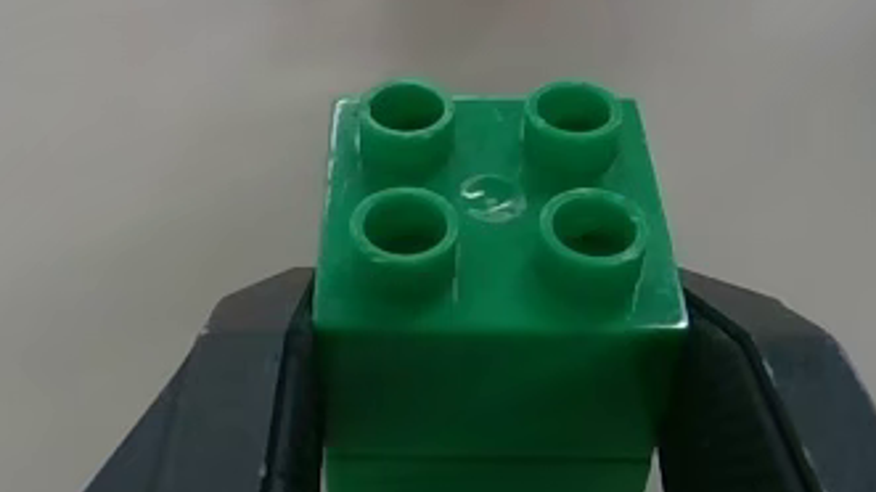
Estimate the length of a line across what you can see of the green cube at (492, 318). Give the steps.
Actual size ≈ 3.0 cm
Opposite edges: (316, 318), (684, 318)
Apparent size = 684 − 316 = 368 px
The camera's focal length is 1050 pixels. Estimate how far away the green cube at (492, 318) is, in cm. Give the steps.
Depth = focal length × actual size / apparent size = 1050 × 3.0 / 368 = 8.6 cm
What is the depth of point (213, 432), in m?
0.069
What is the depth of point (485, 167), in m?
0.099
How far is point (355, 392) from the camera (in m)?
0.090
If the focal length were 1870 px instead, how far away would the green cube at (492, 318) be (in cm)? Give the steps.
Depth = focal length × actual size / apparent size = 1870 × 3.0 / 368 = 15.2 cm
